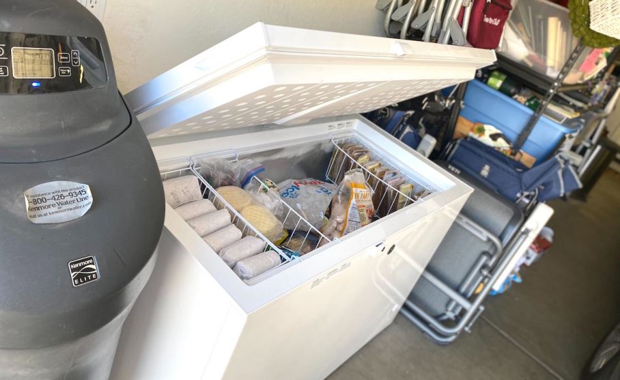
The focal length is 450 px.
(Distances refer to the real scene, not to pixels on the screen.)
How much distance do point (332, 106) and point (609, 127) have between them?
18.0 feet

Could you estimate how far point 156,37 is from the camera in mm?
1249

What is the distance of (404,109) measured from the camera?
2352mm

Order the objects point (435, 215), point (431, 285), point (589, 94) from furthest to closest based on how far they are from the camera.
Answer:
1. point (589, 94)
2. point (431, 285)
3. point (435, 215)

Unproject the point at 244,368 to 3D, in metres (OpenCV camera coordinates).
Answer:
(-0.15, 0.41, 1.03)

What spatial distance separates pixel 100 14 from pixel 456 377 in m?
2.13

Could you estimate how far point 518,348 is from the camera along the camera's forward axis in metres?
2.52

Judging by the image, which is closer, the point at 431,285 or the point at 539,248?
the point at 431,285

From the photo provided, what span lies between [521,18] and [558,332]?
6.08 ft

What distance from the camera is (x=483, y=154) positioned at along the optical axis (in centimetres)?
226

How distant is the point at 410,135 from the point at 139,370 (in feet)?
5.26

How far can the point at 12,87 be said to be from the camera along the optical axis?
23.6 inches

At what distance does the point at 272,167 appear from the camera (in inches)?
63.0

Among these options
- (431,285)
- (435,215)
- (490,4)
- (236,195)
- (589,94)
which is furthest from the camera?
(589,94)

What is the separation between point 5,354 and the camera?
587 mm

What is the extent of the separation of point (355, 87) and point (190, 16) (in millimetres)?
529

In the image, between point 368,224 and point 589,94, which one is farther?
point 589,94

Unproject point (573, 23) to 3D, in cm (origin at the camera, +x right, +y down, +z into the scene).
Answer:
(127, -80, 216)

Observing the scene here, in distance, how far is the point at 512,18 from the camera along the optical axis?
2273 mm

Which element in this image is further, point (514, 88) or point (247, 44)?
point (514, 88)

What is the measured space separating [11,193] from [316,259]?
2.11 ft

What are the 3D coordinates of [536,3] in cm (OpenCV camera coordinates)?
(113, -93, 224)

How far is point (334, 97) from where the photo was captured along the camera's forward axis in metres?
1.25
